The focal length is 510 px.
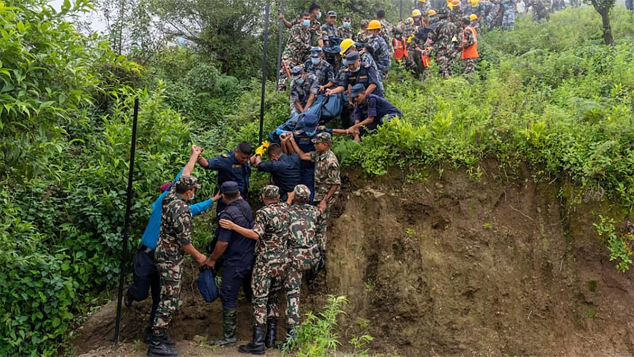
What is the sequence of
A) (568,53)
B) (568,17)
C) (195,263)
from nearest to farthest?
(195,263) → (568,53) → (568,17)

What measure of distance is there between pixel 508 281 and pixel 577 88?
4599 millimetres

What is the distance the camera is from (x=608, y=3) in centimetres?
1289

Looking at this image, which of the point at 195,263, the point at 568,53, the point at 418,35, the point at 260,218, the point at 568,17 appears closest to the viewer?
the point at 260,218

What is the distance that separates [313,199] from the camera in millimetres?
7469

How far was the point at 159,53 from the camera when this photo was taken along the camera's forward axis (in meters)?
13.6

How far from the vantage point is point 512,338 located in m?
6.84

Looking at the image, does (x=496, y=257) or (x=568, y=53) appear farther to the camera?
(x=568, y=53)

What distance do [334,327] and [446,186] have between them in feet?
8.62

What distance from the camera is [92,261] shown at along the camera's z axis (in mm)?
7184

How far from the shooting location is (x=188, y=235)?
6.17 meters

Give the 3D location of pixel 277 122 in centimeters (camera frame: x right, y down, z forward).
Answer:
(-77, -106, 988)

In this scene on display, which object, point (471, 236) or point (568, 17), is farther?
point (568, 17)

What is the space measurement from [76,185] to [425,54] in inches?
359

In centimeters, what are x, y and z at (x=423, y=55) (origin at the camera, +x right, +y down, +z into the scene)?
(275, -318, 1328)

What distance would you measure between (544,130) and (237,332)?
5283 millimetres

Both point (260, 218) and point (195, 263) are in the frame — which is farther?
point (195, 263)

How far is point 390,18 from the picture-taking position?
1823cm

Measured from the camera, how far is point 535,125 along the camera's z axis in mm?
7574

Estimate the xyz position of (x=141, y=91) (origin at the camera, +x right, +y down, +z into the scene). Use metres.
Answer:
(-2.84, -1.41, 8.30)

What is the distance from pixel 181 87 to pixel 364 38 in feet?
14.6

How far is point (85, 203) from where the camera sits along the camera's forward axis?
750 centimetres

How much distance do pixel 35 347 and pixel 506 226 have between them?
6.47m
